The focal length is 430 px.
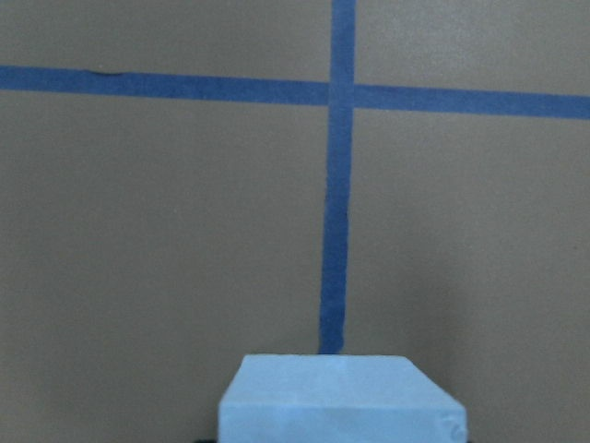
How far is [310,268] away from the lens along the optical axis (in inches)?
6.57

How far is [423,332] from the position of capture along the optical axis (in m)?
0.165

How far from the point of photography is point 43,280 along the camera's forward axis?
166 mm

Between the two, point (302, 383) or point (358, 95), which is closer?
point (302, 383)

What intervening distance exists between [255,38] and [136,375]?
0.466 ft

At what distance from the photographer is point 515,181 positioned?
0.560 feet

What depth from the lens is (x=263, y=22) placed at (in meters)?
0.176

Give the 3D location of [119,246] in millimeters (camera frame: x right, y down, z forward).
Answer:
(-69, 11, 167)

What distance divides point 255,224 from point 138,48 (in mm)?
87

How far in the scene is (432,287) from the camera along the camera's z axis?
6.56 inches

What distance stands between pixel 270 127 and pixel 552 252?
0.123 m

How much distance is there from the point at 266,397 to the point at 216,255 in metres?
0.071

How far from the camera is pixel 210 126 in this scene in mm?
172

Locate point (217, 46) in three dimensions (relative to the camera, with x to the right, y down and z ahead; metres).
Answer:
(-0.032, -0.071, 0.175)

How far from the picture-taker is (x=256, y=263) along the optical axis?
0.548ft

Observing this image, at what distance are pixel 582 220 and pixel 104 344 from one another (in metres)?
0.194

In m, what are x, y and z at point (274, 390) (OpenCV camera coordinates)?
(-0.006, 0.046, 0.114)

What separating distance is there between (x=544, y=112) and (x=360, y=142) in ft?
0.251

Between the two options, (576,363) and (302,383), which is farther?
(576,363)

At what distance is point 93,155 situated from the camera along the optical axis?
17.0cm

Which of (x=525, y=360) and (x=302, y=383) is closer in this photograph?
(x=302, y=383)
